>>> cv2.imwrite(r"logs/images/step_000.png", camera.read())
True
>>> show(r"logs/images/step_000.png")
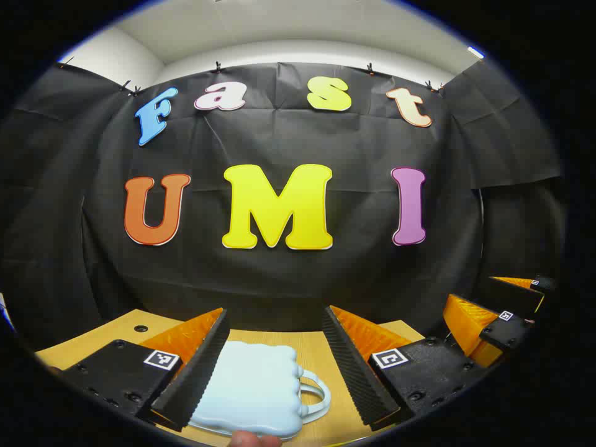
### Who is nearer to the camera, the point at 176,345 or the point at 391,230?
The point at 176,345.

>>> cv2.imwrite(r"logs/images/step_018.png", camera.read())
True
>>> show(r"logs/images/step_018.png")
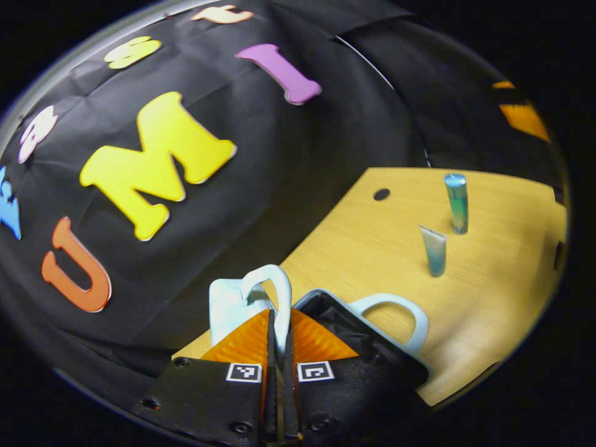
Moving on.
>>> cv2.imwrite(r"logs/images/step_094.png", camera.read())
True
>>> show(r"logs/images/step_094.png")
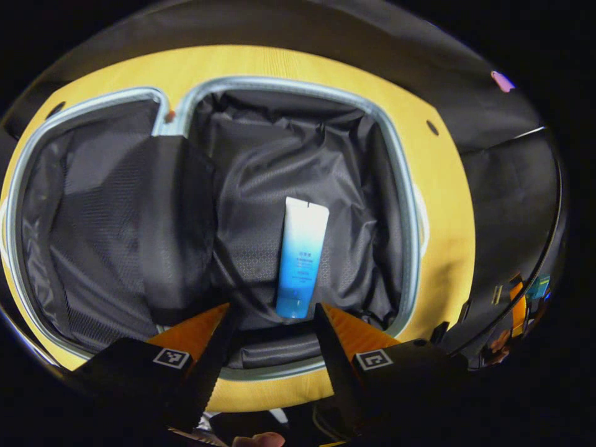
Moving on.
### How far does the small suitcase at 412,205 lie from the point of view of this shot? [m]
Roughly 0.168m.

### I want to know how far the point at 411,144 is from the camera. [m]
Roughly 0.332m.

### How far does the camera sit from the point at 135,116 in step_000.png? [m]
Roughly 0.538m.

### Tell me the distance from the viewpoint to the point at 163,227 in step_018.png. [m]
Roughly 0.387m.

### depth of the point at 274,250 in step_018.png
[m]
Roughly 0.533m.

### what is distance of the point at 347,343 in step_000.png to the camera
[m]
Roughly 0.086m.

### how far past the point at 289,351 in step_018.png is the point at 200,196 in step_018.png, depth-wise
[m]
Roughly 0.335m.

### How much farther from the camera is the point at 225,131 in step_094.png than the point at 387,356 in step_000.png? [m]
0.118m.

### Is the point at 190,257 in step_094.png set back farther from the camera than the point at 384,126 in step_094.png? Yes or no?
No.

